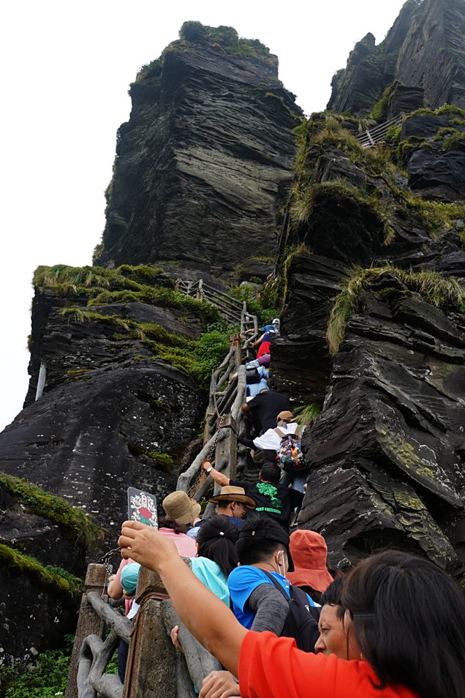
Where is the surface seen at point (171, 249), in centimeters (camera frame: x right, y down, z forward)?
(-291, -475, 2661)

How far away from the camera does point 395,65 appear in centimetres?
4020

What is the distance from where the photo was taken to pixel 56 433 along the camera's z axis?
11.0m

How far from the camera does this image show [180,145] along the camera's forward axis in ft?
97.9

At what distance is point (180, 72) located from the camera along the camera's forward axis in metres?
33.2

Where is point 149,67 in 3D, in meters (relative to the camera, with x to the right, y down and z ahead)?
(-5.52, -18.68, 37.40)

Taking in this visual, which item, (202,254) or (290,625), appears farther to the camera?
(202,254)

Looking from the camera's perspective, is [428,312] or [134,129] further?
[134,129]

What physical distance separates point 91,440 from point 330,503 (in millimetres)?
6080

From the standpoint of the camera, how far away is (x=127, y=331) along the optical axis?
15.5m

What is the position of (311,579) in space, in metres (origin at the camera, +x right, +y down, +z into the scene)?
(0.51, 1.51, 3.60)

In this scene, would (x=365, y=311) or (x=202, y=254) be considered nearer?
(x=365, y=311)

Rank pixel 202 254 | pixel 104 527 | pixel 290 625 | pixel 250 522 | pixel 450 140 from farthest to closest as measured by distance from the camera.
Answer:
pixel 202 254 > pixel 450 140 > pixel 104 527 > pixel 250 522 > pixel 290 625

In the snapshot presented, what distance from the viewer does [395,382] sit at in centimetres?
746

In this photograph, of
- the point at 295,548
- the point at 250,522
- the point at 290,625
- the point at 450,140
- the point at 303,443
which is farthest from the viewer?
the point at 450,140

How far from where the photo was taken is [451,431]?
7137 mm

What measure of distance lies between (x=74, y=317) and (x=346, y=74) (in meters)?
35.7

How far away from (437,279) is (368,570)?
8321 mm

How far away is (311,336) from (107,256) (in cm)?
2518

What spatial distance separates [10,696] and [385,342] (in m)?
6.32

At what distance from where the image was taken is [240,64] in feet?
118

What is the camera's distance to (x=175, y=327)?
17.2 meters

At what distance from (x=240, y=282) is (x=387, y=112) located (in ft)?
41.1
